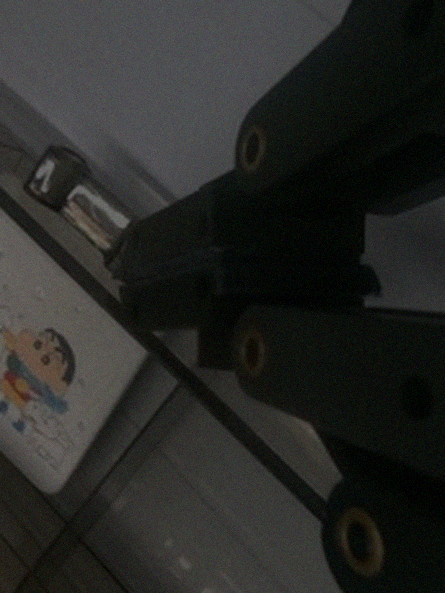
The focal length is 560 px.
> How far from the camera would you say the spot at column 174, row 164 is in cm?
That's 12.2 cm.
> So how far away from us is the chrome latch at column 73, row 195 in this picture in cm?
The camera is 11.2 cm from the chrome latch at column 73, row 195.
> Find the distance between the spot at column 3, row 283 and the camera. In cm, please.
Approximately 13.4 cm.
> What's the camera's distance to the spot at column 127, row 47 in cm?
About 12.5 cm.
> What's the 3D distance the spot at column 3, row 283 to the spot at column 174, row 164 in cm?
Somewhere around 5.0 cm.
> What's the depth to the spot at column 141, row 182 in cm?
Looks like 12.6 cm.
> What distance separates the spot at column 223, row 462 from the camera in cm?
I'd say 12.1 cm.
